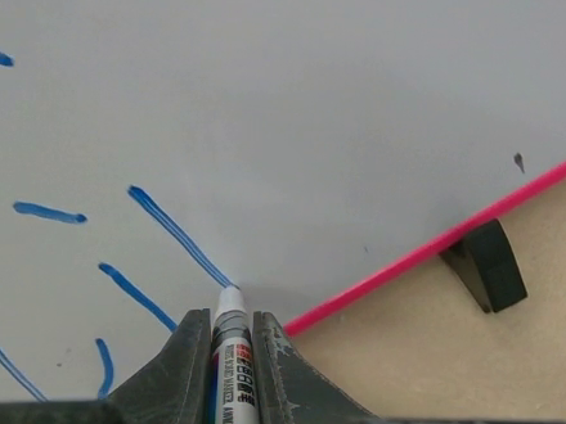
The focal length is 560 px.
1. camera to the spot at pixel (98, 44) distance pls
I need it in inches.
About 5.9 inches.
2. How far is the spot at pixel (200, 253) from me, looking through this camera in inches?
About 7.2 inches.
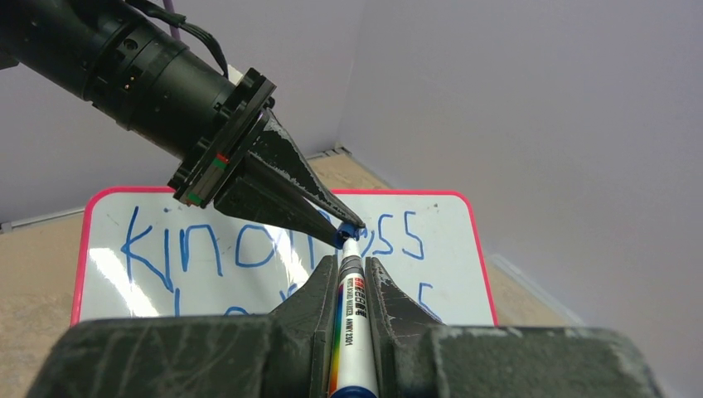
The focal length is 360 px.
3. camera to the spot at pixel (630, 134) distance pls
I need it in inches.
About 19.2 inches.
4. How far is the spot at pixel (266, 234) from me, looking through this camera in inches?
About 14.4 inches.
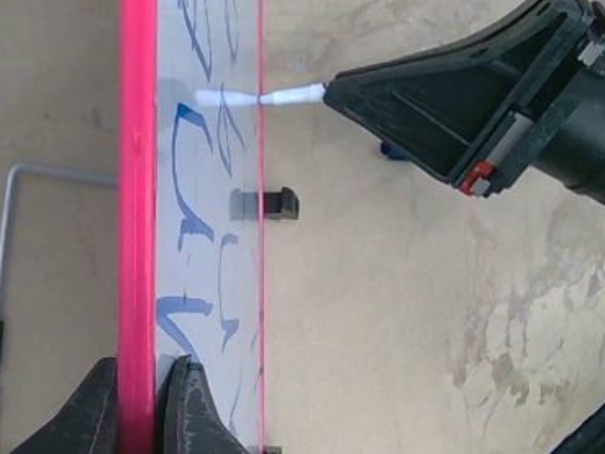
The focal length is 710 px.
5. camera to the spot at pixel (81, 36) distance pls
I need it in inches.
About 14.7 inches.
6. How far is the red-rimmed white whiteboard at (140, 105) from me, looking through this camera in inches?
About 4.6 inches.
